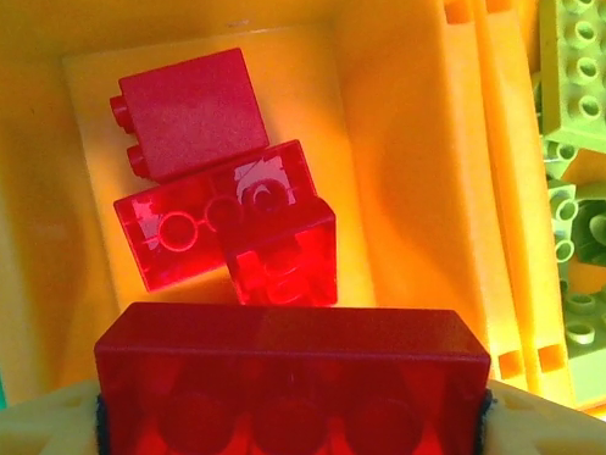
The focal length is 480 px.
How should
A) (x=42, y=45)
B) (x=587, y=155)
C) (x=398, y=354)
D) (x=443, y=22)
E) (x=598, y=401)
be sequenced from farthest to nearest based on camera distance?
(x=587, y=155)
(x=598, y=401)
(x=42, y=45)
(x=443, y=22)
(x=398, y=354)

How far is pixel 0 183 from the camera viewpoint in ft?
0.312

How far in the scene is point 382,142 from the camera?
0.155 meters

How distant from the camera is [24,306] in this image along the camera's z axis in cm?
9.7

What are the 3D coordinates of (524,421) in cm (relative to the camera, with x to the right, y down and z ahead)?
(3.3, 2.9, 7.2)

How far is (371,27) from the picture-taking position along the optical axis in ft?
0.479

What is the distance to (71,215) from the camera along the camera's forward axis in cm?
13.6

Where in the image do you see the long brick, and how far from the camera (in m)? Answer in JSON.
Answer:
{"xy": [285, 367], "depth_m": 0.070}

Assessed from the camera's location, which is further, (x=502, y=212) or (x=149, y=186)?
(x=149, y=186)

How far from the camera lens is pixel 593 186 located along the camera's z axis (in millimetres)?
203

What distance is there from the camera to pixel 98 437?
0.067m

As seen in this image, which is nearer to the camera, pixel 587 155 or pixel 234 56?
pixel 234 56

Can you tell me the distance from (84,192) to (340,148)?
9.4 centimetres

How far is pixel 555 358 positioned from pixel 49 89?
0.161m

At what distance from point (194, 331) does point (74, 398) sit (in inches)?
0.99

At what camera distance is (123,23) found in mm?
144

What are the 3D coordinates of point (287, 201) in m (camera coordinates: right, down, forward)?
(-0.005, -0.008, 0.150)

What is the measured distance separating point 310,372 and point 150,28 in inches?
5.09
